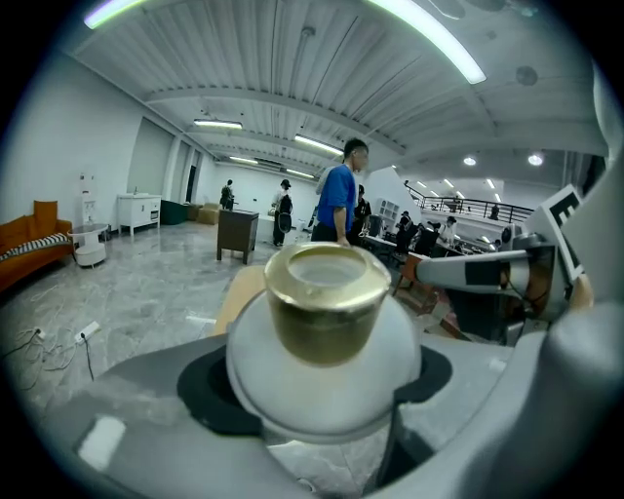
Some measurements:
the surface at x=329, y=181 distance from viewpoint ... 1.1 meters
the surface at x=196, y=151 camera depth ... 3.8 meters
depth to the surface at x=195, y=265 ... 1.6 meters
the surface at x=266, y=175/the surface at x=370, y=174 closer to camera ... the surface at x=370, y=174
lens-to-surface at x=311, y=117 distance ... 2.2 meters
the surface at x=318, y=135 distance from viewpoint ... 2.9 meters
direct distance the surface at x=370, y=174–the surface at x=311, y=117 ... 2.3 meters
